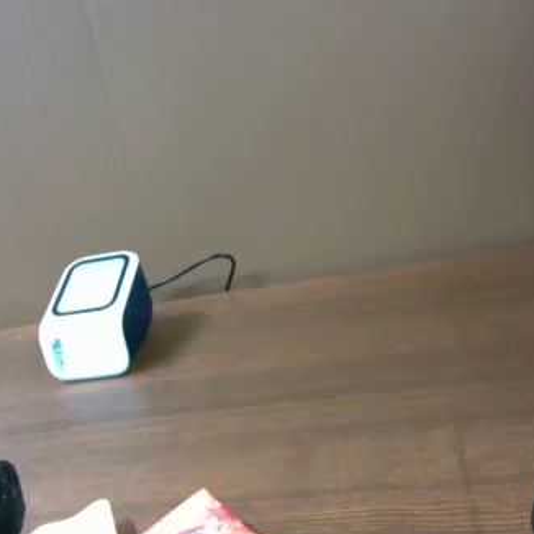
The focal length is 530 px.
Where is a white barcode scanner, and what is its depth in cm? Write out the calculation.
Location: (95, 321)
Edges: (42, 322), (151, 310)
Span in the image = sqrt((151 - 42)**2 + (322 - 310)**2) = 110 px
Actual span ~ 10.8 cm
Distance from the camera = focal length * actual span / span in the image = 530 * 10.8 / 110 = 52.0 cm
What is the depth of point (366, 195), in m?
0.596
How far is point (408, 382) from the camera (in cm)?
41.9
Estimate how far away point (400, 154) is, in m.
0.573
